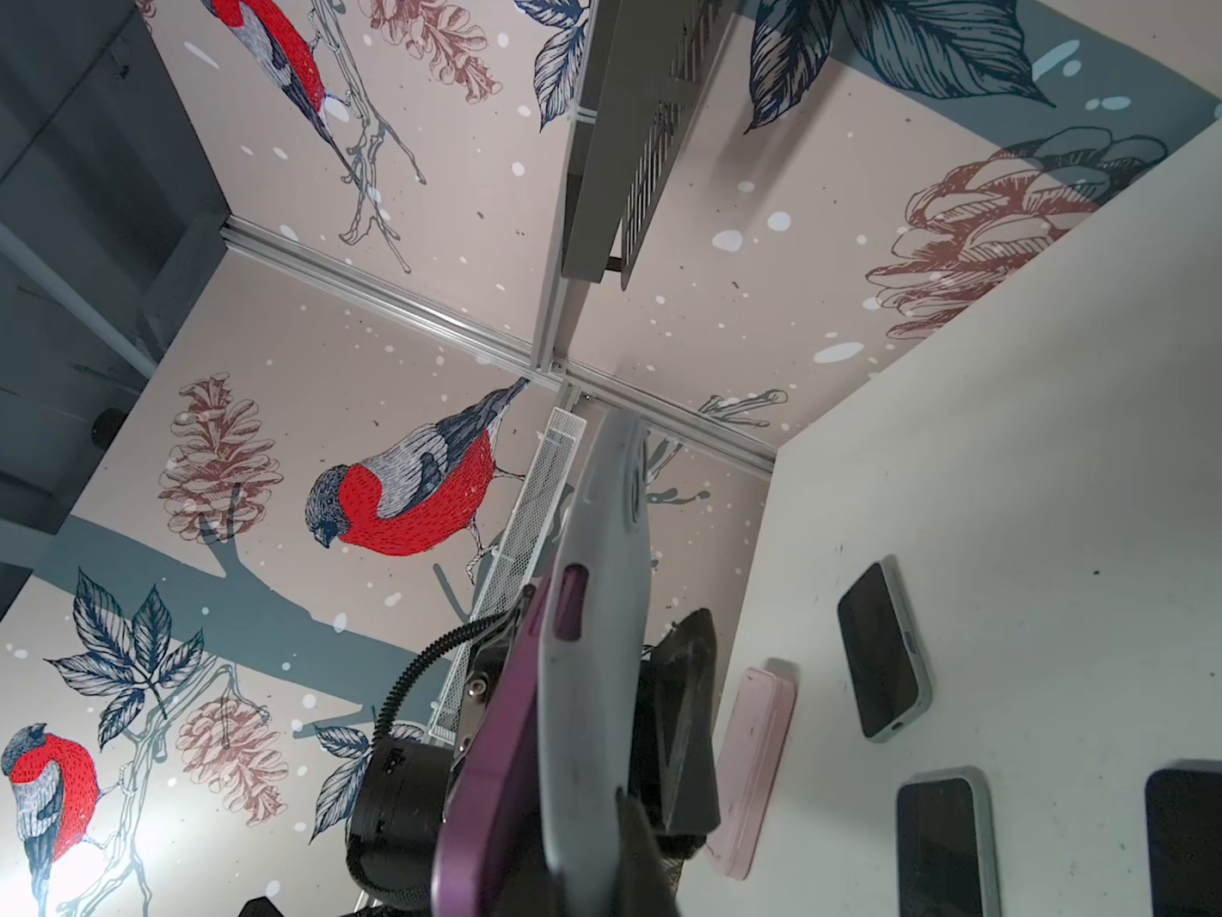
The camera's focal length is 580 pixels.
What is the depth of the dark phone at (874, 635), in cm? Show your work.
Physical span: about 14.3 cm
Endpoints: (861, 576), (896, 729)
Span in pixels = sqrt((896 - 861)^2 + (729 - 576)^2) = 157 px
Depth = focal length * physical span / span in pixels = 580 * 14.3 / 157 = 52.8 cm
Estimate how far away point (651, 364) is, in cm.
89.2
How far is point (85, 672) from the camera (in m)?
0.76
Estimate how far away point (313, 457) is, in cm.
87.8
